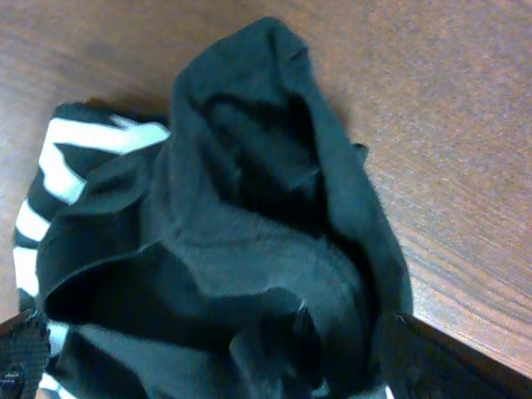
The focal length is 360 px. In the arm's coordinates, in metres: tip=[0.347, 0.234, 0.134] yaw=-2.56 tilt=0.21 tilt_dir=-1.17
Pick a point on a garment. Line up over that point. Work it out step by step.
Garment: pixel (219, 276)
Spot straight below the gripper: (209, 262)
Gap right in the picture ≈ 0.004 m
Gap up in the picture ≈ -0.006 m
Picture right, in the arm's axes = (cos(yaw), sin(yaw)) = (cos(-2.56), sin(-2.56)) = (-0.836, -0.549)
Picture up, in the arm's axes = (-sin(yaw), cos(yaw)) = (0.549, -0.836)
Move = gap right × picture right + gap up × picture up = 0.004 × (-0.836, -0.549) + (-0.006) × (0.549, -0.836) = (-0.007, 0.003) m
Target = tip + move = (0.347, 0.234) + (-0.007, 0.003) = (0.340, 0.237) m
Distance to move = √((-0.007)² + 0.003²) = 0.008 m
Lined up to begin with (within 0.02 m)? 0.008 < 0.02, so yes
